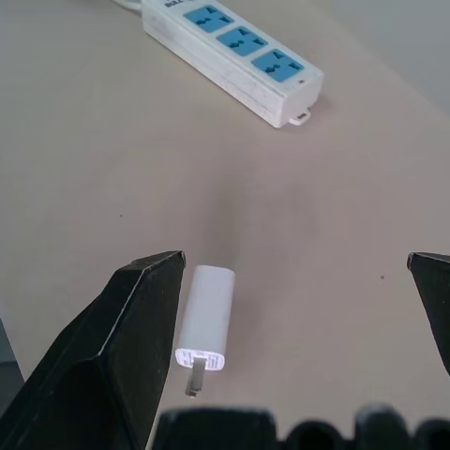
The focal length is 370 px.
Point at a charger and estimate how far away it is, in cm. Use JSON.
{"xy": [207, 317], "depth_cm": 17.8}
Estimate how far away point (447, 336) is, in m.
0.08
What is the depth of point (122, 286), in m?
0.07
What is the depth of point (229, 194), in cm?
26.3
